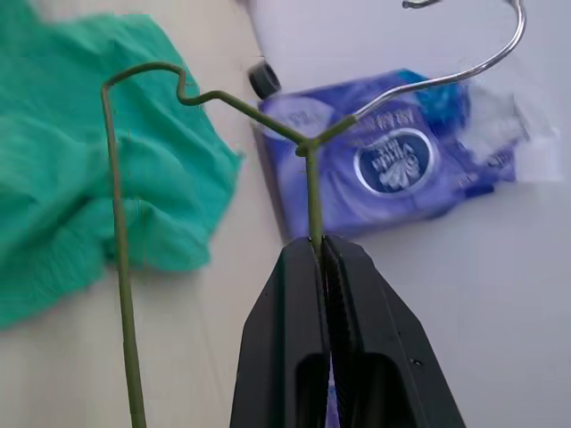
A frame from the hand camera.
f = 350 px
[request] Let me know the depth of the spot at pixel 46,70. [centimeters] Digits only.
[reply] 24.4
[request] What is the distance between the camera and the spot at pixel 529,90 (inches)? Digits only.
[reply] 22.5
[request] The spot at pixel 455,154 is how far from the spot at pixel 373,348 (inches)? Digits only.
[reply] 23.4
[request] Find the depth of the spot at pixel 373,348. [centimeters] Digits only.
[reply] 6.0
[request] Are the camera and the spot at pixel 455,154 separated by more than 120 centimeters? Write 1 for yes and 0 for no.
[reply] 0
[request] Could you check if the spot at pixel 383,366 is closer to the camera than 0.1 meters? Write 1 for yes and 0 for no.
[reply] 1
